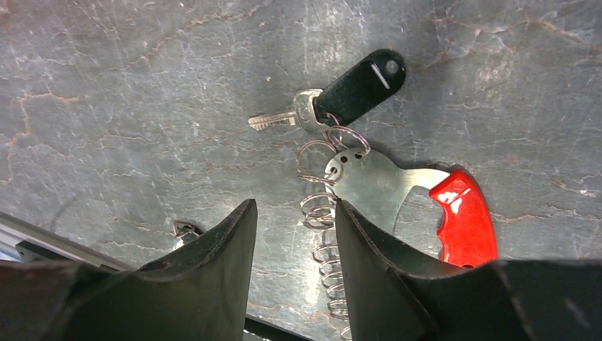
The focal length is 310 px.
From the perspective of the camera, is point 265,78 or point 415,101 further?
point 265,78

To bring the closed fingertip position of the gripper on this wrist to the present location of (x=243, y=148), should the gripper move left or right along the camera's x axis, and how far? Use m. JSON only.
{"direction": "left", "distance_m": 0.034}

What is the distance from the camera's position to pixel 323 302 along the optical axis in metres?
0.236

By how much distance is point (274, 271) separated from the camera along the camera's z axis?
0.240 metres

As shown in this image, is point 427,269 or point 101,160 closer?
point 427,269

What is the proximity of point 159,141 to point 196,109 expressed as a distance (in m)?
0.048

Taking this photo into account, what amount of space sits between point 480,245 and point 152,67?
0.722 feet

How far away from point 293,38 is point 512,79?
10.0 cm

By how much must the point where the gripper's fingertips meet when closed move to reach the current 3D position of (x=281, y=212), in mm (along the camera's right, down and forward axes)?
(-10, 10, 60)

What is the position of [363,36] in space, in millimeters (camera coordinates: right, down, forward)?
(29, -62, 141)

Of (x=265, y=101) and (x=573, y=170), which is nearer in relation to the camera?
(x=573, y=170)

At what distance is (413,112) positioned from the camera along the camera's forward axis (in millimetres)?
148

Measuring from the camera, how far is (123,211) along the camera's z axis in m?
0.284

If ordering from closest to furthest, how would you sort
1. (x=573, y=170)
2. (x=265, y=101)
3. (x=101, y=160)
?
(x=573, y=170) < (x=265, y=101) < (x=101, y=160)

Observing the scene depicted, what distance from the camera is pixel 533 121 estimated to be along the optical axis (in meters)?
0.131

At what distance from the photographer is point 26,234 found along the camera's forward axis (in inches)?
15.37

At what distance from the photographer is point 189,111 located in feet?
0.653

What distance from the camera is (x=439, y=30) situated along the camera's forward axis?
0.129m

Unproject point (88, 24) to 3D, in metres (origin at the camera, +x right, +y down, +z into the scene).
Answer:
(-0.138, -0.096, 0.198)

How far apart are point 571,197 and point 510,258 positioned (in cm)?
4.4

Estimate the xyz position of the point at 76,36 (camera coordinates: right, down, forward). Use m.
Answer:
(-0.153, -0.092, 0.207)

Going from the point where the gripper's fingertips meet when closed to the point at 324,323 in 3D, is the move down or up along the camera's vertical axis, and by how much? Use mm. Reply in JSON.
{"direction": "down", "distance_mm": 106}

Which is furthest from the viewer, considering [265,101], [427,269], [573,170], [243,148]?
[243,148]

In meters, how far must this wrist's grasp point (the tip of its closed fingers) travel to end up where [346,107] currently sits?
0.056

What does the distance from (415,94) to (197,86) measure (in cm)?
12.7

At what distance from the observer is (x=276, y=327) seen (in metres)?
0.277

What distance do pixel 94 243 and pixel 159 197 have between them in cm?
14.9
